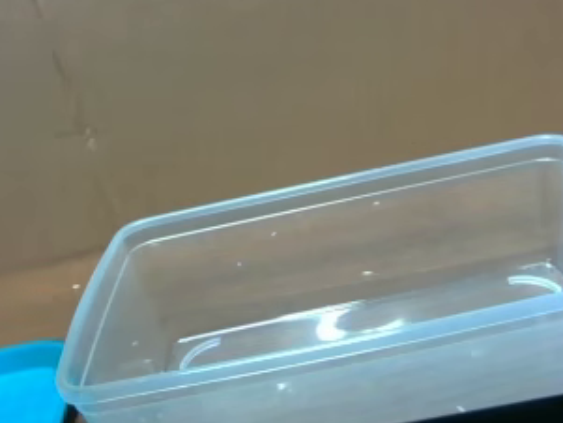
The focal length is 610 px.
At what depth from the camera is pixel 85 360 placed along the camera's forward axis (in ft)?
1.00

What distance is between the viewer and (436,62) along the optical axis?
58.2cm

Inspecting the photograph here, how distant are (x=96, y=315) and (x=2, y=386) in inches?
6.68

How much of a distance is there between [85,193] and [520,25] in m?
0.45

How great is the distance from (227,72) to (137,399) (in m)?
0.37

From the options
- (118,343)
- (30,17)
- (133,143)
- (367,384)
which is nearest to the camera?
(367,384)

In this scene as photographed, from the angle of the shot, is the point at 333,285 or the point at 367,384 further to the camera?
the point at 333,285

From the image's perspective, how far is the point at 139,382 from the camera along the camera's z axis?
0.27 metres

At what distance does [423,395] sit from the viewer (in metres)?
0.29

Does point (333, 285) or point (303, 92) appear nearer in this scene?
point (333, 285)

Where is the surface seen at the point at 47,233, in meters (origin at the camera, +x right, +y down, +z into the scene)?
(-0.245, 0.023, 0.635)

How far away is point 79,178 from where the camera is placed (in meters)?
0.61

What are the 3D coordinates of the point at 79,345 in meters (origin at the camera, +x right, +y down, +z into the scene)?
(-0.102, 0.067, 0.304)

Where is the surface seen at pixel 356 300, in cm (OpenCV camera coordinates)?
(5.6, 6.7, 45.5)

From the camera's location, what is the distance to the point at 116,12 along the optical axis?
54.8 cm

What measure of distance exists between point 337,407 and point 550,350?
4.12 inches

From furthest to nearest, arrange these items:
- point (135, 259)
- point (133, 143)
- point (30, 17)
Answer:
1. point (133, 143)
2. point (30, 17)
3. point (135, 259)

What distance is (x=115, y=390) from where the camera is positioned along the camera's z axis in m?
0.27

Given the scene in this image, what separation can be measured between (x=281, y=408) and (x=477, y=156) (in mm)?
234

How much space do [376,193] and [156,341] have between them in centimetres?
18.9

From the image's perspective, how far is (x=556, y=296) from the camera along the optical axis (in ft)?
0.84

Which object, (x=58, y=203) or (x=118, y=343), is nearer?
(x=118, y=343)

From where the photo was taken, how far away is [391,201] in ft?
1.43
